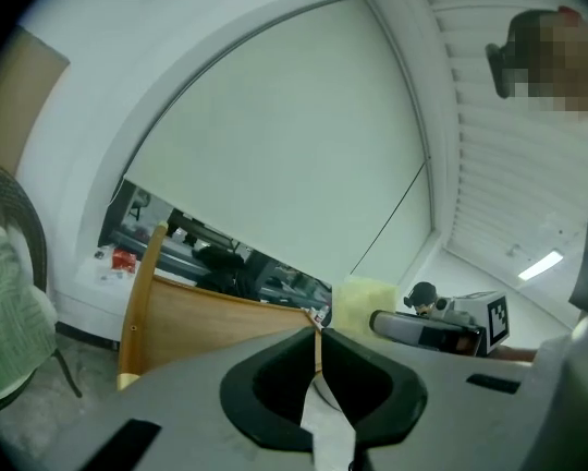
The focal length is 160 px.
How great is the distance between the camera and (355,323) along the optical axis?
15.4cm

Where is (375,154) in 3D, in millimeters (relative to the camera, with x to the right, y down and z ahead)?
(593, -627, 1094)

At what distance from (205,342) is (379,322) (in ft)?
1.230

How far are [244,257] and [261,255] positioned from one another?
22.4 centimetres

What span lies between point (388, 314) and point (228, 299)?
1.607 ft

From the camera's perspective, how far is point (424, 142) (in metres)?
1.320

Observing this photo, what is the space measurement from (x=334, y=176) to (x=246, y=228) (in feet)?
2.043

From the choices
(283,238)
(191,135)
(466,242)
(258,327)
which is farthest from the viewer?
(466,242)

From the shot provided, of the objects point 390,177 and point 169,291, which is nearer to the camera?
point 169,291

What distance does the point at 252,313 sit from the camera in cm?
51.9

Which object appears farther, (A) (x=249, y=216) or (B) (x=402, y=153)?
(B) (x=402, y=153)

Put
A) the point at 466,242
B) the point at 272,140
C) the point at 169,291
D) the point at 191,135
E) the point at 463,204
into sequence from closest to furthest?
the point at 169,291 → the point at 191,135 → the point at 272,140 → the point at 463,204 → the point at 466,242

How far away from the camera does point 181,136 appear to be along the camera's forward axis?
0.568m

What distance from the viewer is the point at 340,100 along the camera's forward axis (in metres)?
0.812

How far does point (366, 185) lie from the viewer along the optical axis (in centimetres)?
117.4

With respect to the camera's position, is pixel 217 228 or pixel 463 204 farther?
pixel 463 204

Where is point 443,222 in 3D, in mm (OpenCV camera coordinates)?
(2575, -274, 2186)

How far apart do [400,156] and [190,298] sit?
174.9cm

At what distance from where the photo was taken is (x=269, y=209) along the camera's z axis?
879 mm

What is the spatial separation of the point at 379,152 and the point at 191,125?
47.74 inches

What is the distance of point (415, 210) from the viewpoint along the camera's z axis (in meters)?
1.799

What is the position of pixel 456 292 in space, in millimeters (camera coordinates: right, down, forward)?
(3298, 1128, 2281)

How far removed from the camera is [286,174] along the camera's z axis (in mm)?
855
